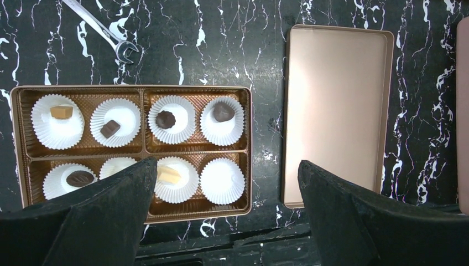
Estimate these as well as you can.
Operator: Scanning this image left to right, as in English, would you reach the copper-brown box near <38, 158> before or after the centre?
Robot: Before
Operator: A crop window starts centred on the image; to bring it closer to the copper-brown box near <38, 158>, should it slide right or left?
Robot: Left
